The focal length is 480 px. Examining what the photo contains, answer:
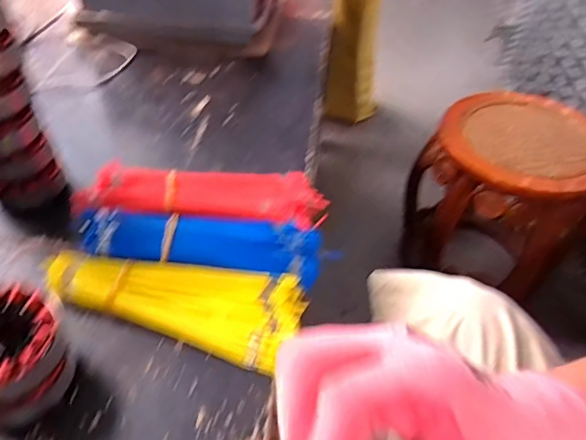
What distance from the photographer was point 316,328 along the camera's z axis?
21.6 cm

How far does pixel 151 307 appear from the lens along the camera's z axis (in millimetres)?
439

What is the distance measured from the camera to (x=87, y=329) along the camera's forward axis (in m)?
0.442

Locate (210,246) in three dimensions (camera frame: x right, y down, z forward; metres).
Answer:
(-0.084, 0.026, 0.482)

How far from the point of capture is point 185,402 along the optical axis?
39.9 cm

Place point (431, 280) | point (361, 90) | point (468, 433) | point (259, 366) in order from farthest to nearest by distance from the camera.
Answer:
point (361, 90) → point (431, 280) → point (259, 366) → point (468, 433)

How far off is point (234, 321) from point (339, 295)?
70.2cm

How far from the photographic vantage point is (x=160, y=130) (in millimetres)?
641

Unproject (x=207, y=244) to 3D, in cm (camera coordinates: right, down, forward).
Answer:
(-8.7, 2.5, 48.4)

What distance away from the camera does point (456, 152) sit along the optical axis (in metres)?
0.903

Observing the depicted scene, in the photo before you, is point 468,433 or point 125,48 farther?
point 125,48

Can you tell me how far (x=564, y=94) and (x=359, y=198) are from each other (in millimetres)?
533

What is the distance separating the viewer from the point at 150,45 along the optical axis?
2.593 feet

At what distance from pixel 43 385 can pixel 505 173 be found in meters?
0.794

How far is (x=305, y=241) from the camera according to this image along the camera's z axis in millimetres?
485

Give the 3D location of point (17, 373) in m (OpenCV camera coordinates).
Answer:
(-0.200, 0.111, 0.337)

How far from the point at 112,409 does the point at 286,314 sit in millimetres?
172

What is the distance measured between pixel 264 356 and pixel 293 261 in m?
0.098

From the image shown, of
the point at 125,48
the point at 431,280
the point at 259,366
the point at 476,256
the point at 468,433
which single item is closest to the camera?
the point at 468,433

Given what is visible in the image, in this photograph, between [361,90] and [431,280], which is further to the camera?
[361,90]

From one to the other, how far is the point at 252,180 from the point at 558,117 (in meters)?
0.736

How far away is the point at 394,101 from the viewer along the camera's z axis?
2.206 meters

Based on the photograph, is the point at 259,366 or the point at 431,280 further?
the point at 431,280
